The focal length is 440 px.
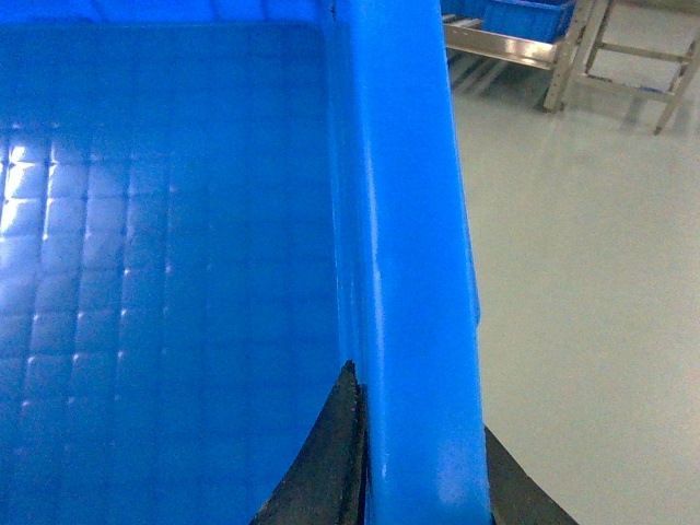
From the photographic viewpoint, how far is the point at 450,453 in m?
0.063

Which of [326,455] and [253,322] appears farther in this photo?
[253,322]

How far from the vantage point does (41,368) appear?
0.211m

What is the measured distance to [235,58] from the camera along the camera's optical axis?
0.256 m

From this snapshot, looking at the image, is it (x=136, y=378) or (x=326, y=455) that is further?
(x=136, y=378)

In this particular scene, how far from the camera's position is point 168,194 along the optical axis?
0.755 ft

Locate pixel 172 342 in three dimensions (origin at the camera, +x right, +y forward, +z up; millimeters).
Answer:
(-92, 213, -35)

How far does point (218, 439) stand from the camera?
204mm

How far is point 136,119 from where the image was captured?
9.47 inches

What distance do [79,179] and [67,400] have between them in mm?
117

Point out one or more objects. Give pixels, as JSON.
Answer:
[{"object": "grey metal rack", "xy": [498, 46]}]

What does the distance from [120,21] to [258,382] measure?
9.28 inches

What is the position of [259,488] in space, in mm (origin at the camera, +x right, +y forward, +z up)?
(-49, 215, -108)

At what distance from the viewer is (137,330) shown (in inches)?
8.45

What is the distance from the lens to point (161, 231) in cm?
22.5

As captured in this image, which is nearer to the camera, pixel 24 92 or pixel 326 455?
pixel 326 455

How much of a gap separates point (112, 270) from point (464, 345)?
210mm

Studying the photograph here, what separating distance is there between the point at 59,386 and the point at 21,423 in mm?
27
